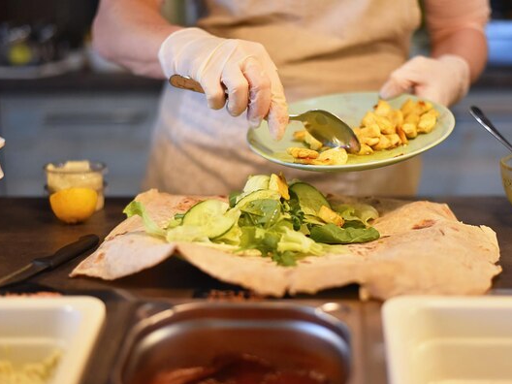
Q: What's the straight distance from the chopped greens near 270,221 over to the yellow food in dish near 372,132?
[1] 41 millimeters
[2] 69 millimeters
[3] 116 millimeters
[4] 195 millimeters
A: 4
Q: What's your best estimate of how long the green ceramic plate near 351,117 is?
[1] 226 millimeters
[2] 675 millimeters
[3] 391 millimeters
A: 1
